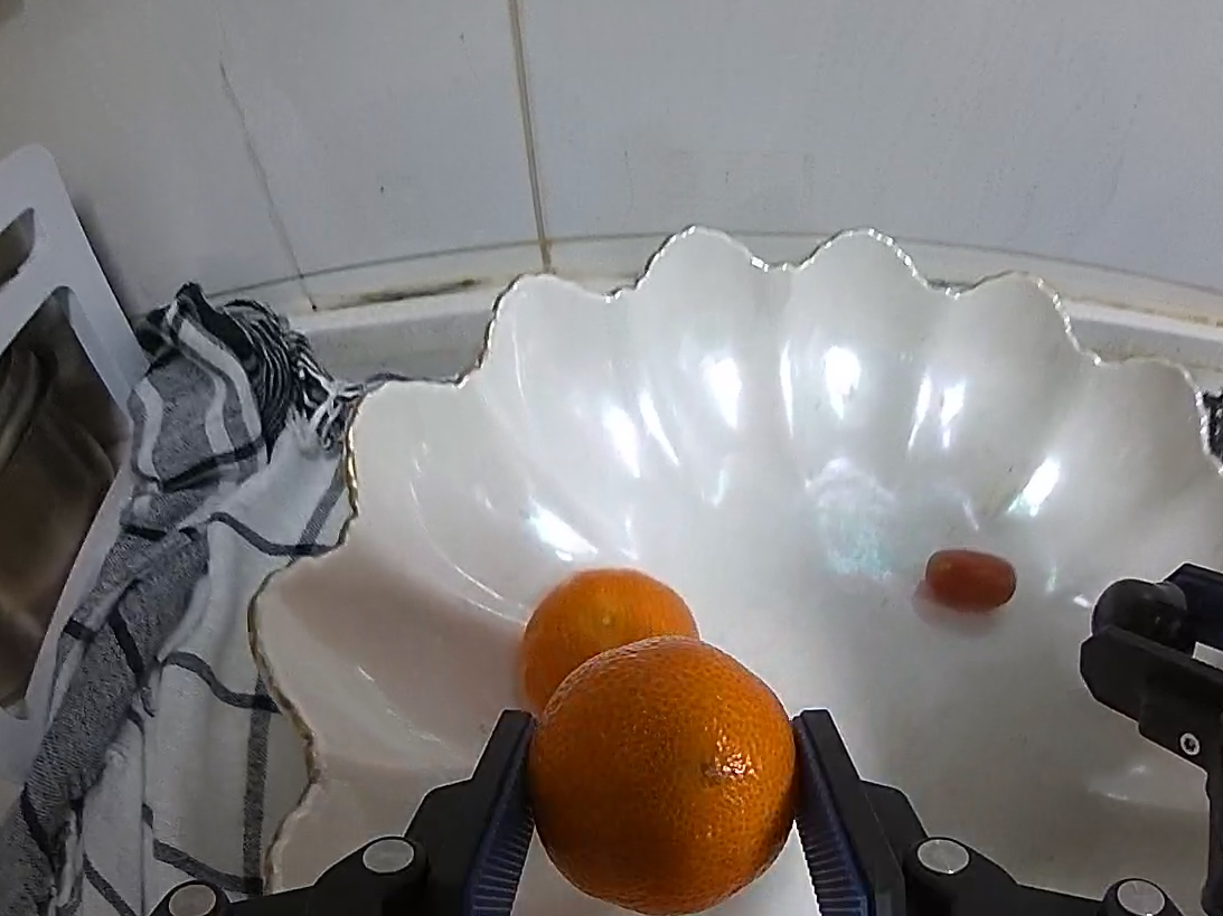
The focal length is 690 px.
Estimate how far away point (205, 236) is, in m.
0.218
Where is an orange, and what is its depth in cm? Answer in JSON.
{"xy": [661, 757], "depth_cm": 9.3}
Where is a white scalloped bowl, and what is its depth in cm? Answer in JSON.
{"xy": [773, 440], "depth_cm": 23.1}
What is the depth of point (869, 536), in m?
0.218
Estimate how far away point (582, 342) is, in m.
0.206
